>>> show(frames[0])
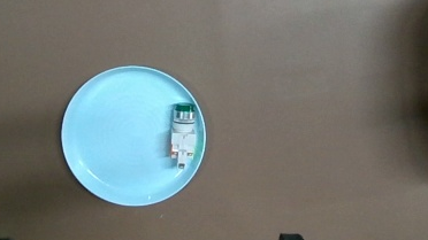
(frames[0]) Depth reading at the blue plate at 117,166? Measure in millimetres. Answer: 587 millimetres
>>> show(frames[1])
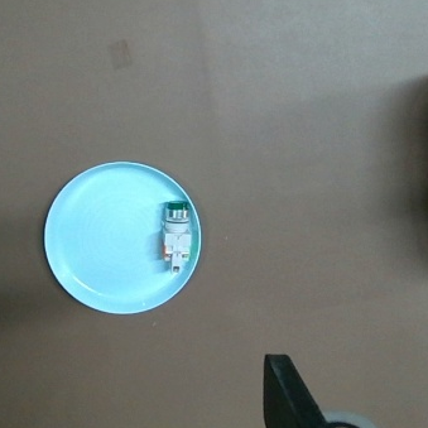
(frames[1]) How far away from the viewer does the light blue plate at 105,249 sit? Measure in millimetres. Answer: 591 millimetres
